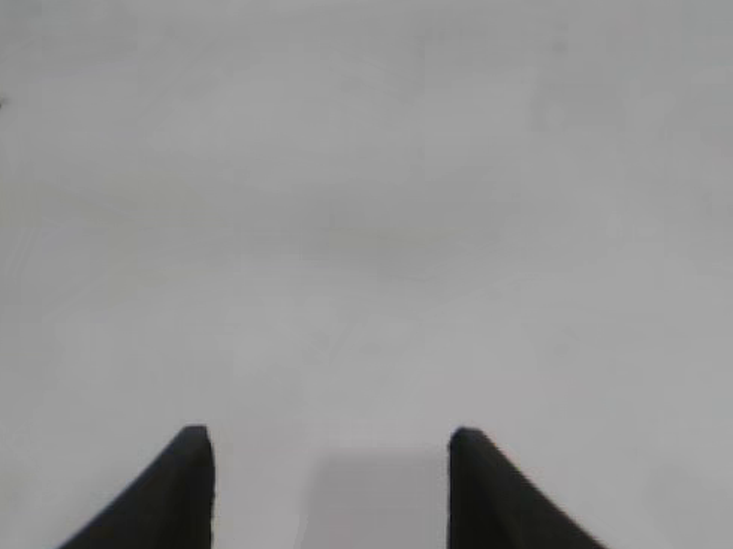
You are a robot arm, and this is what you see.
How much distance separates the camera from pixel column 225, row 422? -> Pixel column 225, row 422 has a depth from the camera of 12.4 in.
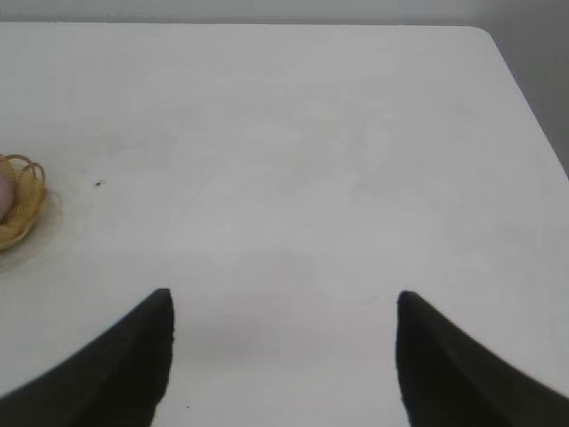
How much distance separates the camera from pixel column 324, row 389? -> Pixel column 324, row 389 has a depth from the camera of 12.6 in.
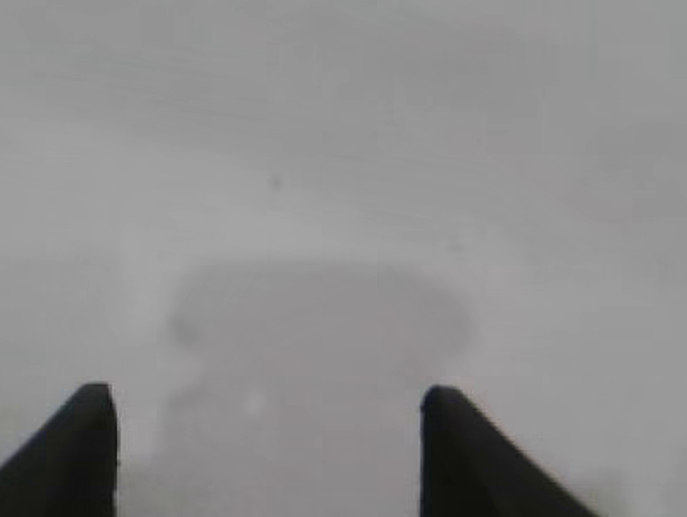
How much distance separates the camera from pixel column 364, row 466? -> Pixel column 364, row 466 has a depth from the camera of 11.1 in.
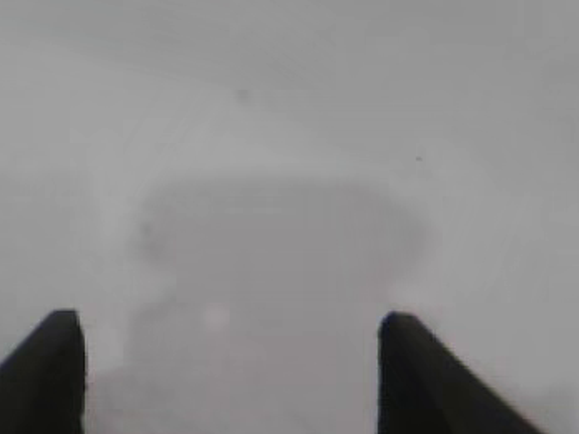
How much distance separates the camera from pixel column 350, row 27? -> Pixel column 350, row 27 has a depth from the camera of 12.0 in.
